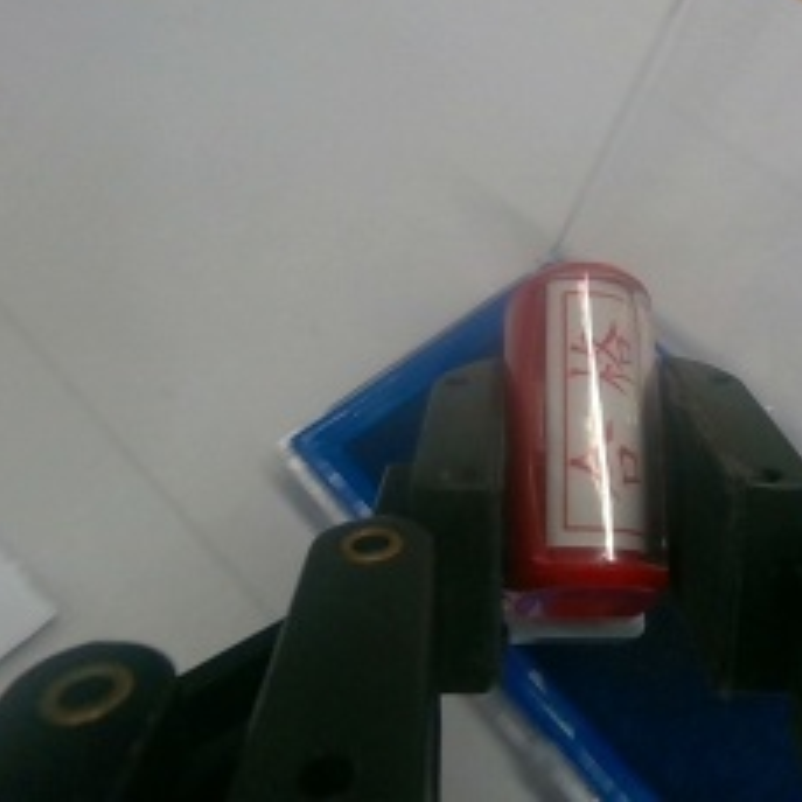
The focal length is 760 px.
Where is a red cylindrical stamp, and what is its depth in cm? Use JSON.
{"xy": [583, 565], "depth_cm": 8.5}
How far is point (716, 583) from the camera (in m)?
0.076
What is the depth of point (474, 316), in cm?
18.6
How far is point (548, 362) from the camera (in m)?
0.097
